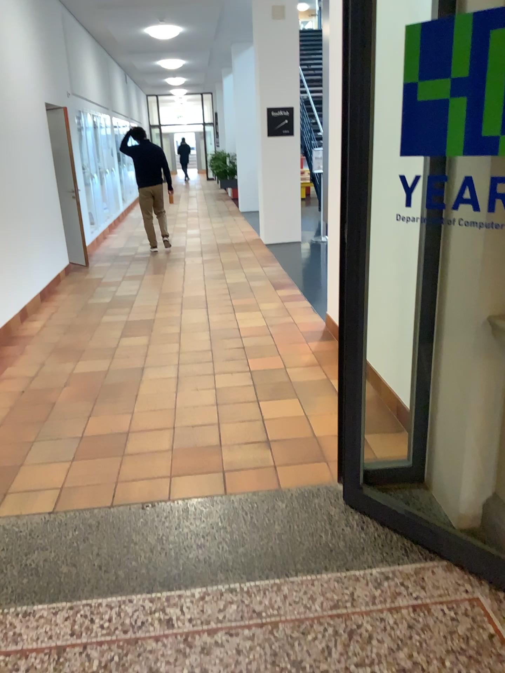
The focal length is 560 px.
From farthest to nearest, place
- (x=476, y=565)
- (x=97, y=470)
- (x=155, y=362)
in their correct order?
(x=155, y=362)
(x=97, y=470)
(x=476, y=565)

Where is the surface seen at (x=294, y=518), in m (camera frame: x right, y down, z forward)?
(0.18, 0.79, 2.34)

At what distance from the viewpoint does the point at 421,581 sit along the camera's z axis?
1.98m

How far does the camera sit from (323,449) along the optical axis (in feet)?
9.36

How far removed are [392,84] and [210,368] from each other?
214cm

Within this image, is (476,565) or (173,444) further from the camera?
(173,444)

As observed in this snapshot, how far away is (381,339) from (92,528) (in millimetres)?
1948

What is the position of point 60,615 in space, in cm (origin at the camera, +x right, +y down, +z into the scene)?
(-64, 96, 188)

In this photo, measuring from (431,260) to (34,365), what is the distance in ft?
10.2

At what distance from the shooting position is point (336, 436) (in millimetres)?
2387

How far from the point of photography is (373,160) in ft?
9.99

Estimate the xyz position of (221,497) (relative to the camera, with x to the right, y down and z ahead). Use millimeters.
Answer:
(-136, 750, 2504)

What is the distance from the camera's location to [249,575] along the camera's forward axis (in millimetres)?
2037

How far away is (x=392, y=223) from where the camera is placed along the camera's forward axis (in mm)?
3160

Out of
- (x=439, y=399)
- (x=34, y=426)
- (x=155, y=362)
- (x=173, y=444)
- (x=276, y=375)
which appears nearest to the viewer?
(x=439, y=399)

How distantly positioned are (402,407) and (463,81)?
1.99 metres

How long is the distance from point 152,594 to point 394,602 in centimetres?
83

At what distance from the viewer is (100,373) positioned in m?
3.98

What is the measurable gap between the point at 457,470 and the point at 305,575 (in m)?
0.72

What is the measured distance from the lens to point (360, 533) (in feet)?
7.31

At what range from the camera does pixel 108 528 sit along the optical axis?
232cm

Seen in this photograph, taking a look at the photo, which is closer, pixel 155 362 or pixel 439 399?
pixel 439 399
